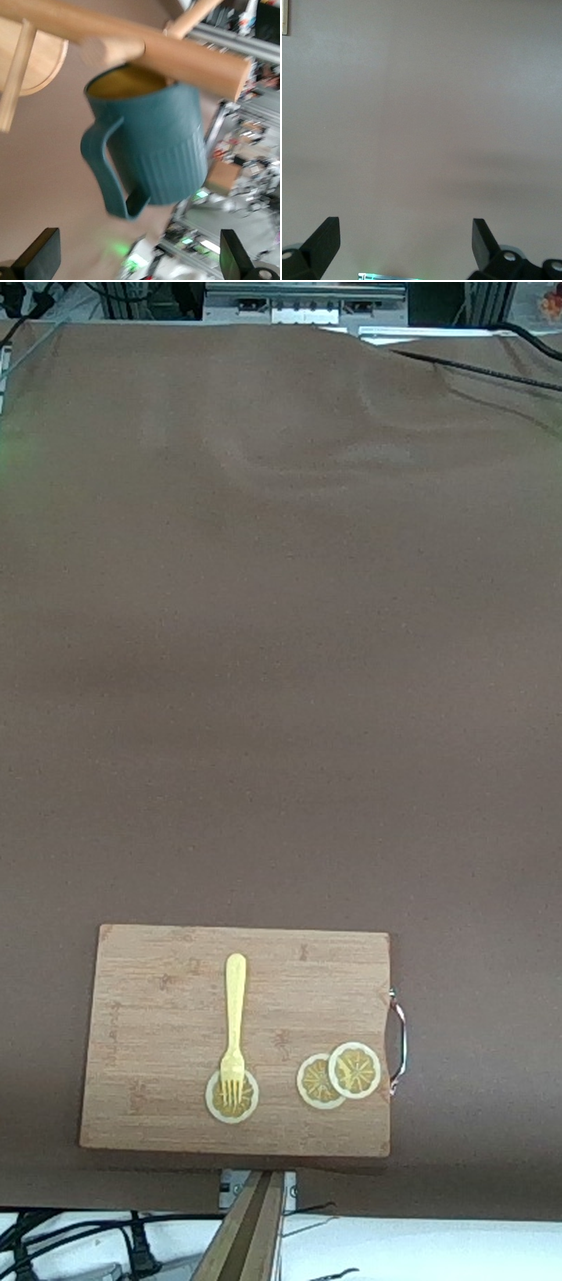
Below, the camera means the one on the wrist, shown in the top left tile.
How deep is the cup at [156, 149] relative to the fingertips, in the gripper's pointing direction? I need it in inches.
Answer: 0.6 in
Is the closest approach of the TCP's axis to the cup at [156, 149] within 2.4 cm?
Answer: Nope
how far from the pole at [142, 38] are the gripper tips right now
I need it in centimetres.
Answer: 11.6 cm
